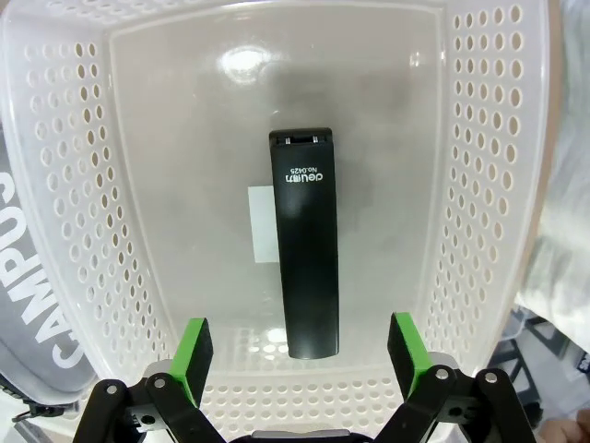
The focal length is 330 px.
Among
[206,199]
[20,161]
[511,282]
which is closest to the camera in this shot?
[20,161]

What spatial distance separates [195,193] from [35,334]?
15.7 cm

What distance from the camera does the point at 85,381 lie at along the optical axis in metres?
0.20

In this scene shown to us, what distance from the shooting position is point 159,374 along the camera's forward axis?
0.10 metres

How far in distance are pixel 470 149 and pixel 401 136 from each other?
0.132 feet

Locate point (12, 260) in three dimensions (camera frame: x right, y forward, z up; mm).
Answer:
(-184, 160, -22)

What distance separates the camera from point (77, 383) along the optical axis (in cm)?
19.0

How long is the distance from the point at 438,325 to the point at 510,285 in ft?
0.26

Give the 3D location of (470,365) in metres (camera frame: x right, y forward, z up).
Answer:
(0.098, 0.160, -0.077)

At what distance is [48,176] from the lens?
0.12 meters

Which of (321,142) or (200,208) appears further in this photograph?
(200,208)

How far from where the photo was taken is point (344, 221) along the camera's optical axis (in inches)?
7.72

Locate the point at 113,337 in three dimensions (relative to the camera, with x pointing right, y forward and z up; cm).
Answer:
(-10.2, 16.1, -6.2)

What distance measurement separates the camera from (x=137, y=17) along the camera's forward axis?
0.13 m

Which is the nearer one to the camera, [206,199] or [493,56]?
[493,56]

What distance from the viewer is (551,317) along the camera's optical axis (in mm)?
279

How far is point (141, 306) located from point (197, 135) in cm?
11.4

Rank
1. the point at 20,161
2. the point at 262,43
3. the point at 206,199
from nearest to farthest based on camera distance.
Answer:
the point at 20,161 → the point at 262,43 → the point at 206,199

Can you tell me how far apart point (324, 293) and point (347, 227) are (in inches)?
1.85

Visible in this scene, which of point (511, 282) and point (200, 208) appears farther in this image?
point (200, 208)

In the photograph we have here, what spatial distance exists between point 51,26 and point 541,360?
182.8cm

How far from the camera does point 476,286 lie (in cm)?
15.4

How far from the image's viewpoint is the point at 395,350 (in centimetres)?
12.4
